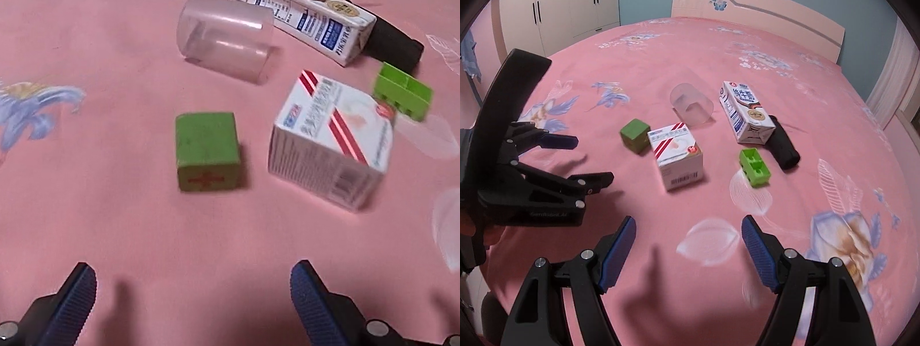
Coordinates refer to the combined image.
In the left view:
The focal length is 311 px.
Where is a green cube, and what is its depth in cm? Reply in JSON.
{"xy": [205, 152], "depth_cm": 14.3}
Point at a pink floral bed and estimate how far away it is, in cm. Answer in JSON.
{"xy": [71, 18], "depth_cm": 25.2}
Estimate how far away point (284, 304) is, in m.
0.128
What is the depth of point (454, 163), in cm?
15.7
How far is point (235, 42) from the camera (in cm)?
19.0
